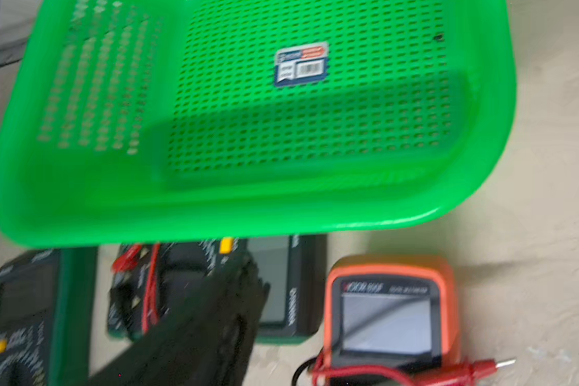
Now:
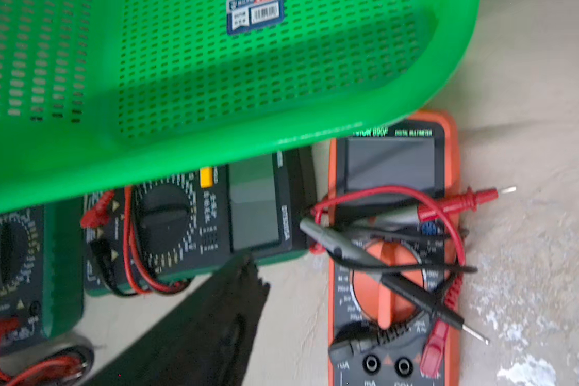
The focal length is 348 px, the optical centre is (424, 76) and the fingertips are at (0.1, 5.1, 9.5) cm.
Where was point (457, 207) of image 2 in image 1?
[453, 382]
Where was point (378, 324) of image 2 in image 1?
out of view
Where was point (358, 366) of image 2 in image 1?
out of view
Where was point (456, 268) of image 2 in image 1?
out of view
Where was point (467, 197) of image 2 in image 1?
[464, 370]
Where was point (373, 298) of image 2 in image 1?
out of view
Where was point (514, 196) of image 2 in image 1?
[519, 347]
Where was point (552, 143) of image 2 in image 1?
[556, 284]
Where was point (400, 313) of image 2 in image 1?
out of view
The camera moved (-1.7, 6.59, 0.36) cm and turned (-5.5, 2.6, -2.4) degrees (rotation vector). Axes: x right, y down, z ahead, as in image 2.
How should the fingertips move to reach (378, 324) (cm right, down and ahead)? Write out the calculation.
Match in image 1: out of view, so can't triangulate
Depth by eye: about 20.6 cm
Right of the camera: about -2.8 cm
Down from the camera: about 13.7 cm
Offset = (right, down, depth) - fingertips = (-2.8, 13.7, 20.6) - (0.1, 5.1, 9.5) = (-2.9, 8.6, 11.1) cm
Is that point where the fingertips would close? no
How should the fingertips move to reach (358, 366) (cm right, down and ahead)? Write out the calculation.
Match in image 1: out of view, so can't triangulate
Depth by eye: about 20.7 cm
Right of the camera: about -4.0 cm
Down from the camera: about 16.1 cm
Offset = (right, down, depth) - fingertips = (-4.0, 16.1, 20.7) - (0.1, 5.1, 9.5) = (-4.1, 11.0, 11.2) cm
Is that point where the fingertips would close? no
